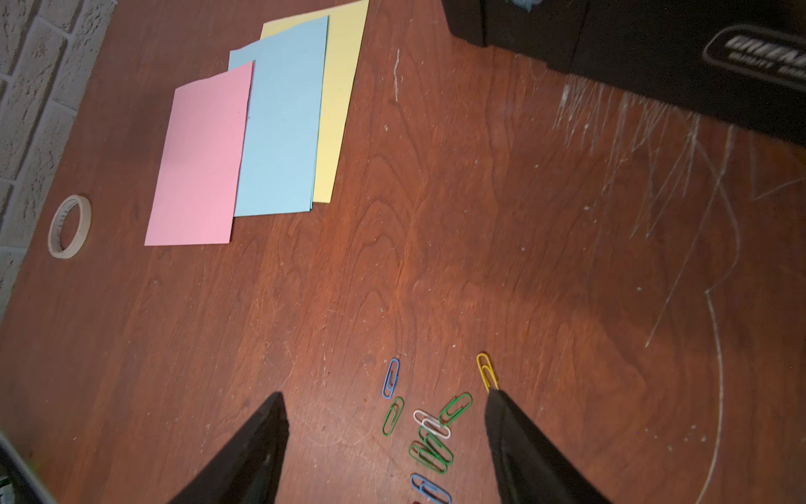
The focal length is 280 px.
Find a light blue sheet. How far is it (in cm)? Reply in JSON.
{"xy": [278, 161], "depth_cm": 29.6}
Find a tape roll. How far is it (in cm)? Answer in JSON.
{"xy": [60, 253], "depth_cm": 41.1}
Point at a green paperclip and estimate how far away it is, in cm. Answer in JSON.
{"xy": [393, 410], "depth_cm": 21.3}
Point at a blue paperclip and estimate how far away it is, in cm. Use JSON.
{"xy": [390, 382], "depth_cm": 21.8}
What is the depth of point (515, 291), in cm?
19.7
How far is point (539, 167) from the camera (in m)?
0.204
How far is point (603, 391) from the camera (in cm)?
17.2
